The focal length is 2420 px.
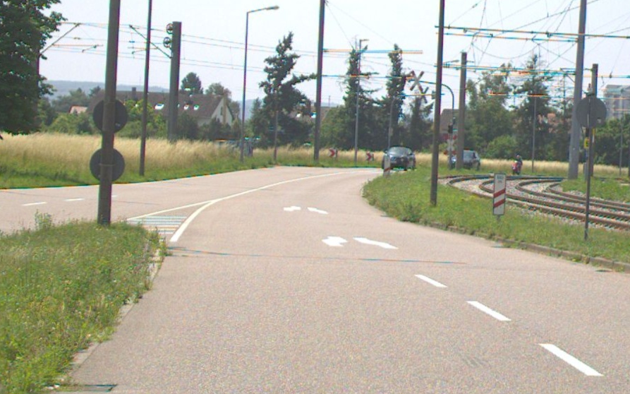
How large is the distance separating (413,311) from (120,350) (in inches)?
224

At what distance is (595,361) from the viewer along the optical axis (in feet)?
60.4

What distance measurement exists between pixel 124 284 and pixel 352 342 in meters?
5.01

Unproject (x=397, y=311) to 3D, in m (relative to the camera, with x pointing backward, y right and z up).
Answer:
(-23.98, 0.82, -1.13)

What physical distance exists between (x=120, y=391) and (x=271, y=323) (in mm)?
5973

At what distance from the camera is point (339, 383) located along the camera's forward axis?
53.8ft

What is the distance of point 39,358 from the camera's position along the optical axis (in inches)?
644

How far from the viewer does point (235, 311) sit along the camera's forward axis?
23.5 meters

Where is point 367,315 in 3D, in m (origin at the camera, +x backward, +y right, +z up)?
(-23.12, 0.50, -1.13)

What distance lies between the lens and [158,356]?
59.6ft

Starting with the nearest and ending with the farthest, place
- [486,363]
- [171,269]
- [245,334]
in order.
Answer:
[486,363] → [245,334] → [171,269]

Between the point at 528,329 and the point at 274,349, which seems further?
the point at 528,329

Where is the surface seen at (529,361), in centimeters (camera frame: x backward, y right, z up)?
(-1846, 164, -125)

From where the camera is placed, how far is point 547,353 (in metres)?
19.3

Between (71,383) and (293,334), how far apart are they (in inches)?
187

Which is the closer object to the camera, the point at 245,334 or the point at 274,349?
the point at 274,349

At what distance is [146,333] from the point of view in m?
20.4

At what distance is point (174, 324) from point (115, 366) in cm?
399

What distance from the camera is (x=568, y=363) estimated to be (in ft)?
59.9

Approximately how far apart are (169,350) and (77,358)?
1.91 meters

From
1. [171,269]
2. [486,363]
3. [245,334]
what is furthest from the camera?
[171,269]

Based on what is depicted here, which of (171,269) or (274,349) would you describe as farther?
(171,269)

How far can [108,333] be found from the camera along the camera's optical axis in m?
19.4
